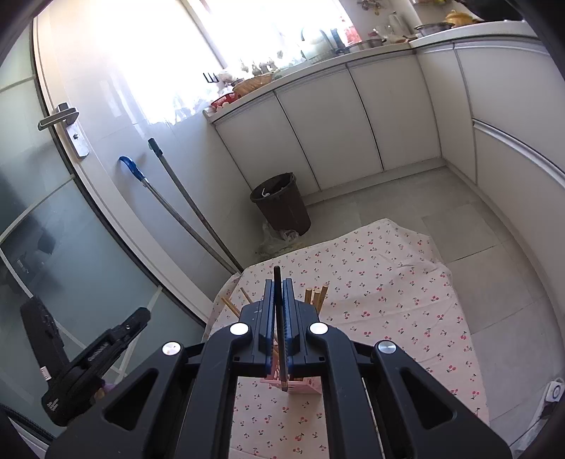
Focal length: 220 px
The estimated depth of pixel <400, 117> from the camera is 89.6 centimetres.
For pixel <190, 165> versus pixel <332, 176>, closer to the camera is pixel <190, 165>.
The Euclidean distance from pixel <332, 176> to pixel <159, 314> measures 109.9 centimetres.
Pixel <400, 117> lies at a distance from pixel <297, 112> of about 55.5 centimetres.
